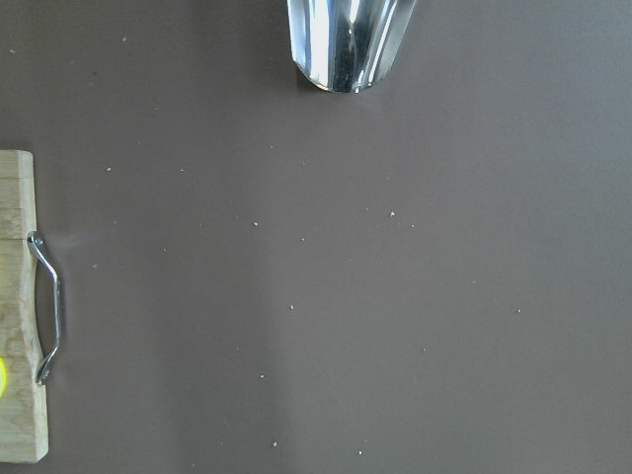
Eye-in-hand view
Please report the distance between the lens and the spot at pixel column 141, row 125. I need it in cm. Its depth is about 34.5 centimetres.
Need depth of the spot at pixel column 18, row 417 from the camera. I need it in cm. The camera is 35.0 centimetres from the spot at pixel column 18, row 417.
Determine whether the spot at pixel column 501, row 332 is located at a distance greater than 70 centimetres from the camera. No.
Tell me the distance between the spot at pixel column 268, row 69 and the spot at pixel column 571, row 442. I need it in cm. That's roughly 37.4 centimetres.
